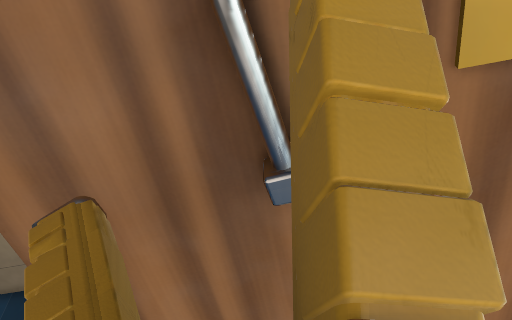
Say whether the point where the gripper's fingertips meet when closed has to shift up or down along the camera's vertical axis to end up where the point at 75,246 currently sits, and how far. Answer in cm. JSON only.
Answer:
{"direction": "down", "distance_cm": 2.7}

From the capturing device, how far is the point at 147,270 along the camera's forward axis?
0.28 metres

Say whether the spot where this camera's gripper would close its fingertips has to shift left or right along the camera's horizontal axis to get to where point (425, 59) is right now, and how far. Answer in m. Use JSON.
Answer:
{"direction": "right", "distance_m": 0.020}

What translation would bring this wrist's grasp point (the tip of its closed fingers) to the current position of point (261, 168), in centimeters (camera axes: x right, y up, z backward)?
(0.0, -0.7, -9.1)

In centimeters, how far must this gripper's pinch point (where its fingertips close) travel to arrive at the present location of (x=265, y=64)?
6.8

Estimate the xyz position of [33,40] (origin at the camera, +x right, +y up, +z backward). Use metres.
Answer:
(-0.094, 0.051, -0.185)

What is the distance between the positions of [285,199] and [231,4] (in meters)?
0.10

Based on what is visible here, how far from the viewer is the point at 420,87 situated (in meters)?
0.06

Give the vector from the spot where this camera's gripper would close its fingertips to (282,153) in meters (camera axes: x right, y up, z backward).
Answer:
(0.009, 0.000, -0.067)

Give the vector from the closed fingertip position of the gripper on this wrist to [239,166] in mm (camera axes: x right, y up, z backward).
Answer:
(-12, -6, -90)

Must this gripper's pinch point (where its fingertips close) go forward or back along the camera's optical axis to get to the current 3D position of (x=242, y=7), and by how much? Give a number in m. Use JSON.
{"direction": "forward", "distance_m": 0.030}

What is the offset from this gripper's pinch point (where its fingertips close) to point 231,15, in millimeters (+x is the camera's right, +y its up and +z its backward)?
(-13, 53, -29)

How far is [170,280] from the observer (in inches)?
11.28

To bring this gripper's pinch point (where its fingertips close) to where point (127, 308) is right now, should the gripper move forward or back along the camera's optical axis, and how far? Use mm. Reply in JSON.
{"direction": "back", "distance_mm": 32}

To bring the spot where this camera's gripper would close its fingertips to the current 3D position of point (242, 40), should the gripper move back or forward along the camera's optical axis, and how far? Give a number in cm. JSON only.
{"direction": "forward", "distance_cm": 3.5}

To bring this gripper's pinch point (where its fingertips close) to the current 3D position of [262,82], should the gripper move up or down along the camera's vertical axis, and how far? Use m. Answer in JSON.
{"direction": "up", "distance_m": 0.031}

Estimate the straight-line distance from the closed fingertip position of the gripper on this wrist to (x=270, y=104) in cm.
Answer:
5.7

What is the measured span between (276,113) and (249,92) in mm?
17

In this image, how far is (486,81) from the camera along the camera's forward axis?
20.6 centimetres
